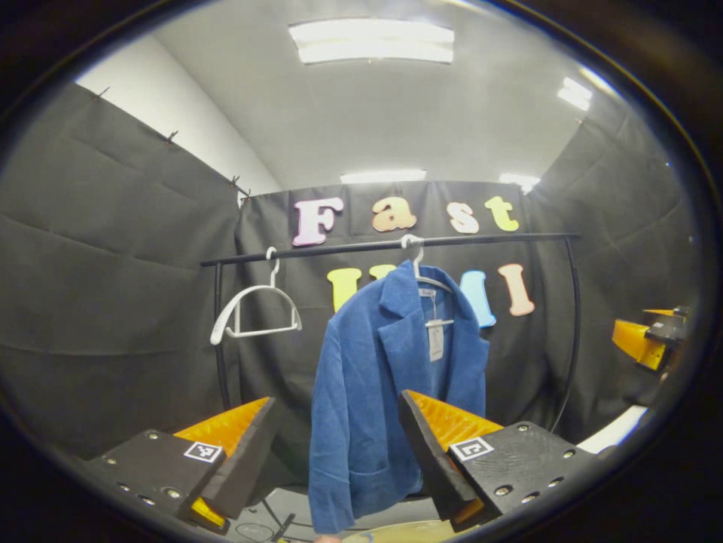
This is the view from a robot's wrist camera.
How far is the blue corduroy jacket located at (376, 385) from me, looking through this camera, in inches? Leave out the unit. 13.2
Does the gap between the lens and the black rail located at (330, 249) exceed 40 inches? nope
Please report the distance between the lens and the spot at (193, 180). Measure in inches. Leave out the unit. 36.7
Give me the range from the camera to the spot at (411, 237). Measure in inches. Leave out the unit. 19.5
